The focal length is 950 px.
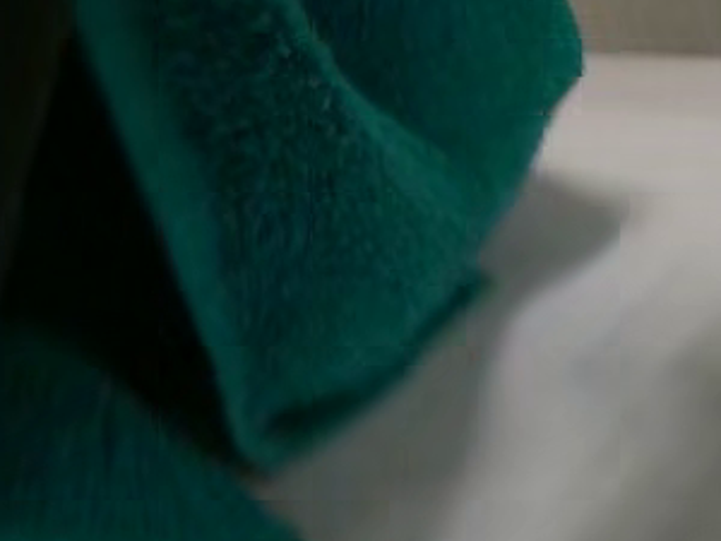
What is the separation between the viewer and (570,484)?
0.634 feet

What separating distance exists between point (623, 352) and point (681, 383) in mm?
21

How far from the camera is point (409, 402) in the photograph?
0.771ft

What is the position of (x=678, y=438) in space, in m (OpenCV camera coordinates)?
(0.070, 0.037, 0.201)

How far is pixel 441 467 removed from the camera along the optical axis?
20.8 centimetres

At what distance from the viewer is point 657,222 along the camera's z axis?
0.32 meters

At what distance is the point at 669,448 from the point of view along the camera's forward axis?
0.20 metres

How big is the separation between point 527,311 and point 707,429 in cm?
7.6

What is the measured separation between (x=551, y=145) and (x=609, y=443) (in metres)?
0.25

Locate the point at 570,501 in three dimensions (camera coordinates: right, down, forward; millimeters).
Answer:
(43, 47, 188)

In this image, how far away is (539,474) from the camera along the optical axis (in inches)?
7.80

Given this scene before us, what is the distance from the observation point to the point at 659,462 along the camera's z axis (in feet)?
0.64

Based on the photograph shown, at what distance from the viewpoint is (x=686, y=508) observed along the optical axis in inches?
7.07

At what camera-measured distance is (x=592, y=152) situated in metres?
0.41

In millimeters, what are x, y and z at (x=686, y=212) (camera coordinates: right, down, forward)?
(116, -20, 328)
